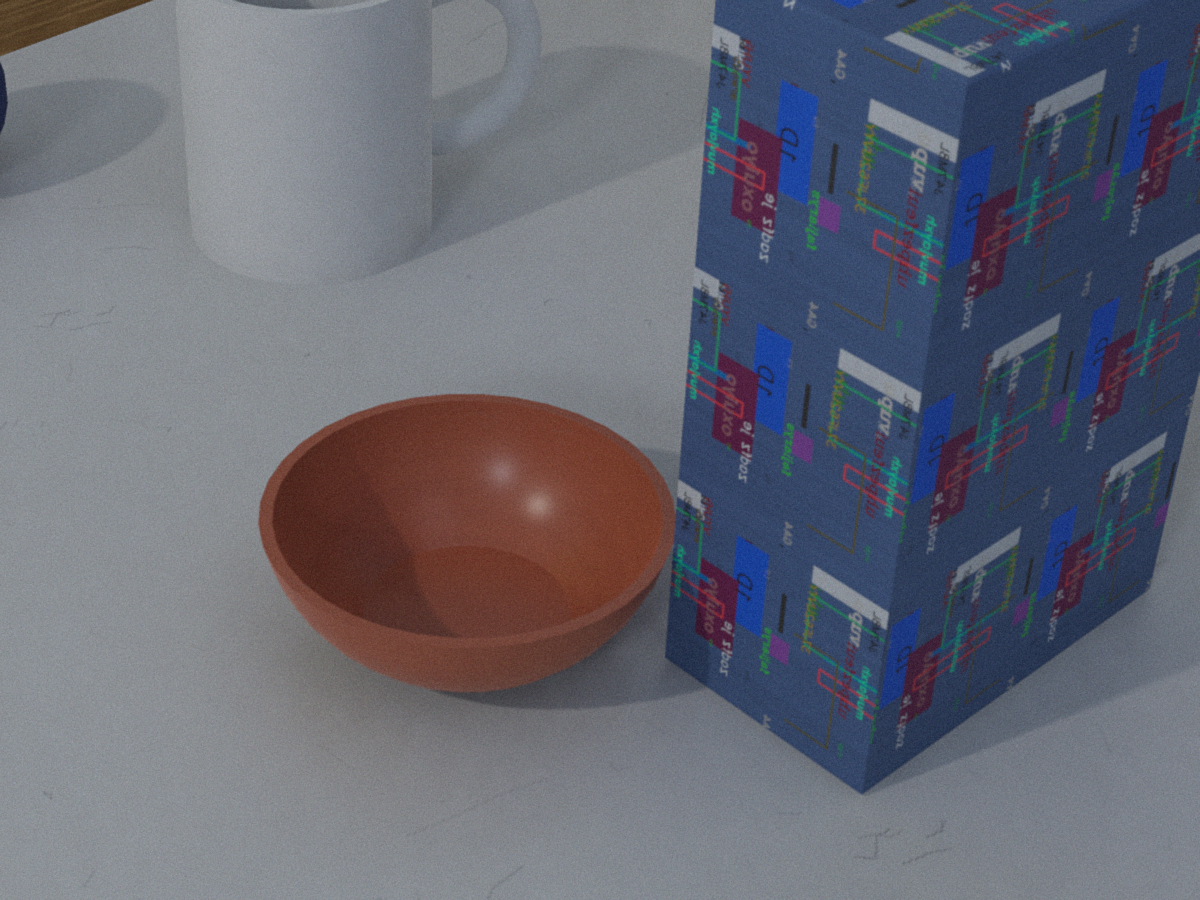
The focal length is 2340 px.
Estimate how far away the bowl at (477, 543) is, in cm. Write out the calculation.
Real size ≈ 8.9 cm
Endpoints: (262, 543), (673, 543)
Size in pixels = 673 - 262 = 411 px
Depth = focal length * real size / size in pixels = 2340 * 8.9 / 411 = 50.7 cm
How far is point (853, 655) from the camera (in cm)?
47.6
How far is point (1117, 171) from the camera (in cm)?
44.7
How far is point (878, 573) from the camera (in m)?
0.461
